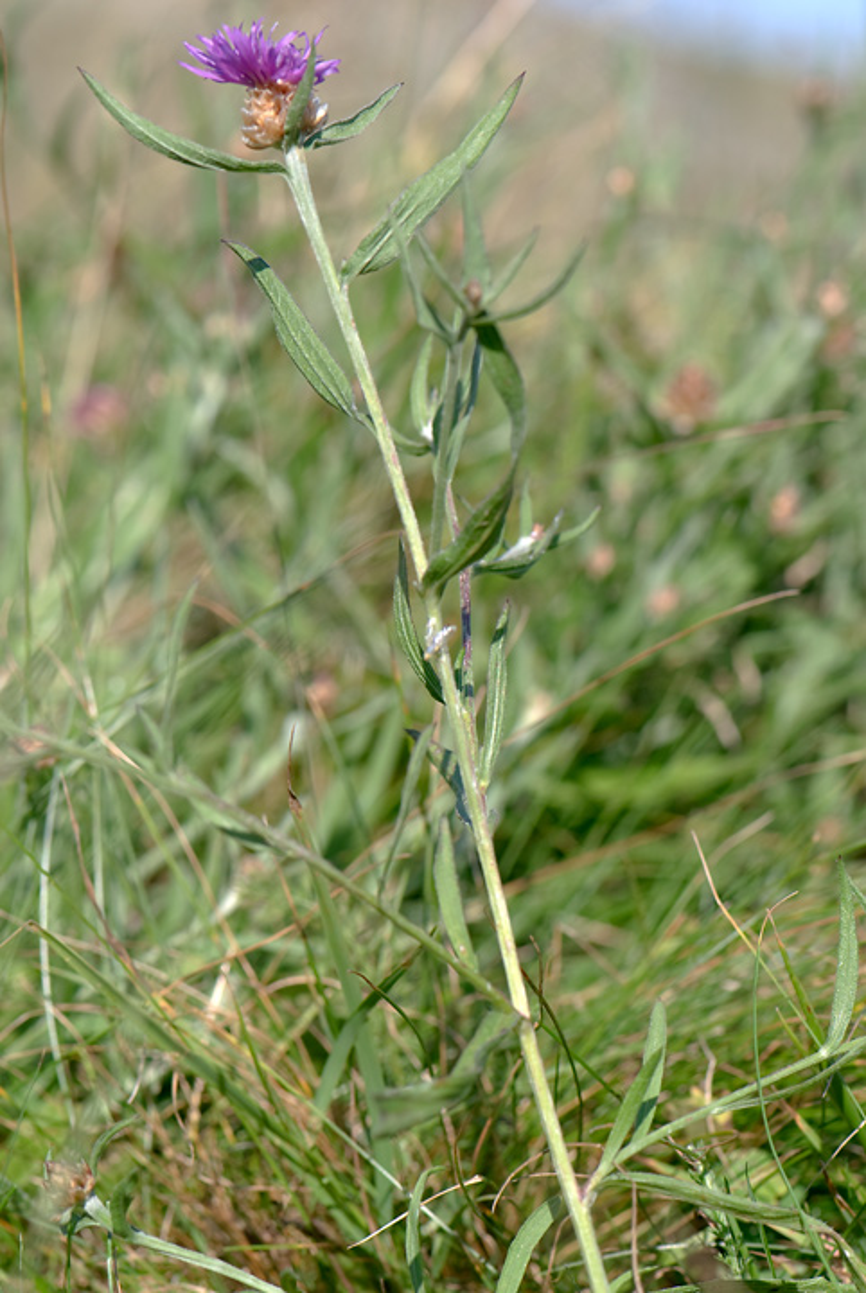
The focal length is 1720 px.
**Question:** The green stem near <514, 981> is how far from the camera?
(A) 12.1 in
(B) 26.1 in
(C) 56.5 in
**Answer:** A

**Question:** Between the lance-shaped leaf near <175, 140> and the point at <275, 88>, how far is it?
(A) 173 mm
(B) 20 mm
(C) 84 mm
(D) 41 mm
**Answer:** B

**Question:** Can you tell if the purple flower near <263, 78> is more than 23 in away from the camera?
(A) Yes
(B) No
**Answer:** B

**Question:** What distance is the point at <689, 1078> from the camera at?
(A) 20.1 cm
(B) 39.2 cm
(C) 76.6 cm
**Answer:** B

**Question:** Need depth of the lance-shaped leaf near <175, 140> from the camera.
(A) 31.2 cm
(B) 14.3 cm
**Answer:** A

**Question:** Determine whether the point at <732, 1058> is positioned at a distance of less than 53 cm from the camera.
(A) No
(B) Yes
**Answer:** B

